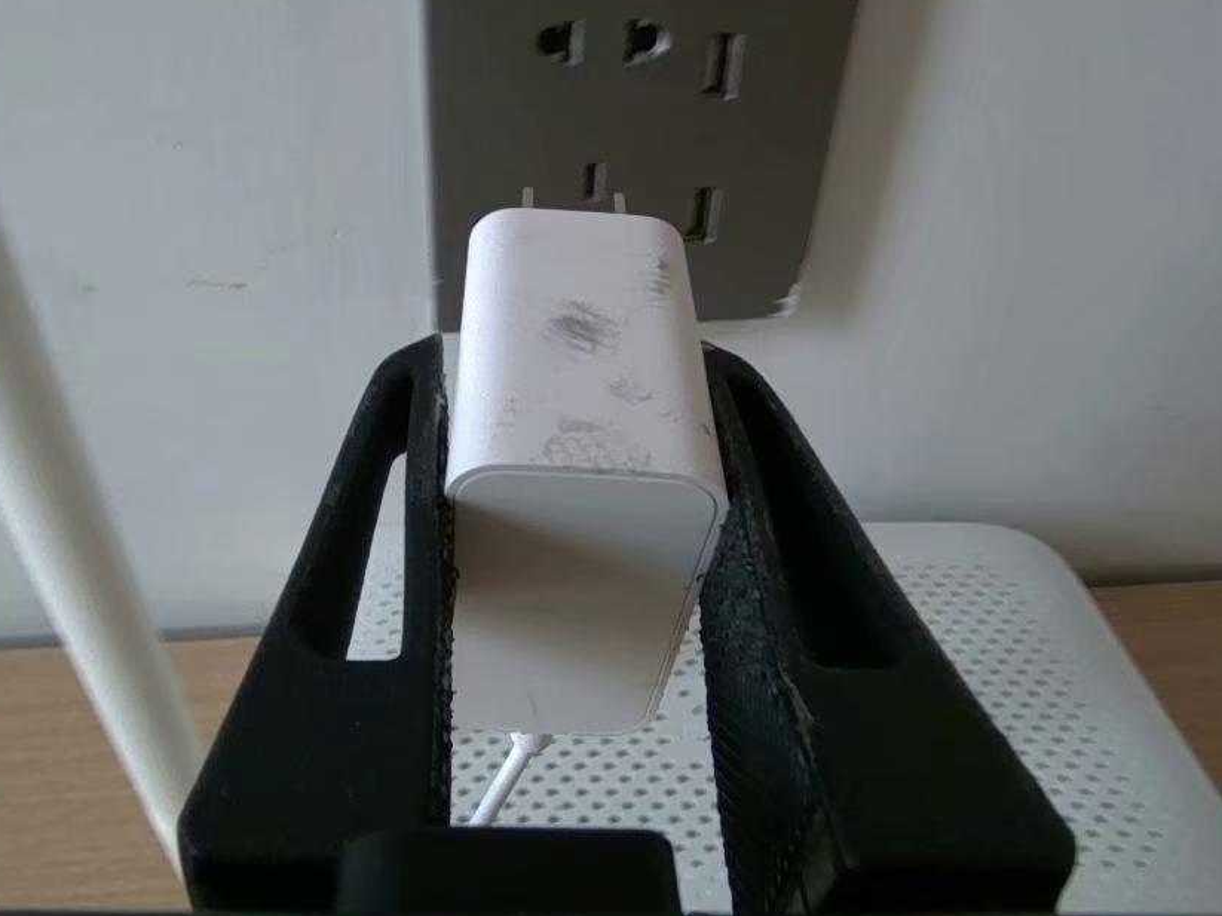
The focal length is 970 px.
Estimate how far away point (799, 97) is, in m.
0.20
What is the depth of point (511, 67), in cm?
18.7
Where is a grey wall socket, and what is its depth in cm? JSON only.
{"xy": [645, 104], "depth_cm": 19.4}
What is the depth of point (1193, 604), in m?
0.30
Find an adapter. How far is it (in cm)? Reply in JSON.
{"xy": [582, 460], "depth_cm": 9.3}
